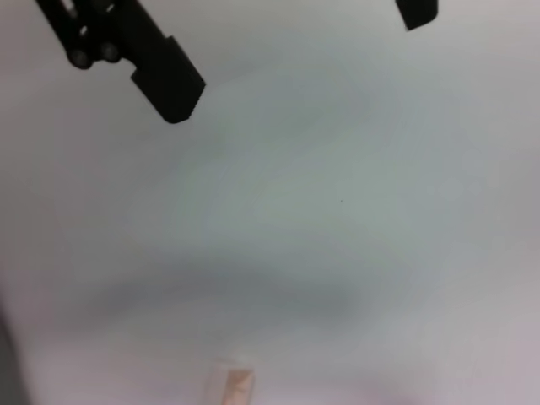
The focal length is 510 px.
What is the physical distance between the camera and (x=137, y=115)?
0.755 feet

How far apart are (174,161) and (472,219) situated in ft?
0.417

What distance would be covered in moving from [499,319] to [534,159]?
0.217ft

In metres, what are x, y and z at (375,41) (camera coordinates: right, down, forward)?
(0.048, -0.071, 0.225)

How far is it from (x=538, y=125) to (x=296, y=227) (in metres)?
0.108

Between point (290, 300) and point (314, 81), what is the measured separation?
0.095m

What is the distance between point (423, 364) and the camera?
0.203 meters

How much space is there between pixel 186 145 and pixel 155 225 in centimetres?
3.7

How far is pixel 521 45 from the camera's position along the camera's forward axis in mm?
219

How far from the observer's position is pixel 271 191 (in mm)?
219

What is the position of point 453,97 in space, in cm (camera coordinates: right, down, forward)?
(8.0, -4.6, 21.8)

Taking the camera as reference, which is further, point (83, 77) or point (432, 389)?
point (83, 77)

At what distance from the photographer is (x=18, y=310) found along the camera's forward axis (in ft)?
0.724

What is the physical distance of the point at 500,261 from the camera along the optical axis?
0.676 feet

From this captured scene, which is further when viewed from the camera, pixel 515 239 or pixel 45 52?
pixel 45 52

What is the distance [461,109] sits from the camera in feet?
0.711

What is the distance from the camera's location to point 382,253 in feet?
0.691

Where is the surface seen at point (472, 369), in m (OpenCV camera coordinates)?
(0.081, 0.063, 0.201)

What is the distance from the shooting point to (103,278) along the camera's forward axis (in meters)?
0.220

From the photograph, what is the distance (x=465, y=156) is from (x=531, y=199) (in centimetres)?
3.1
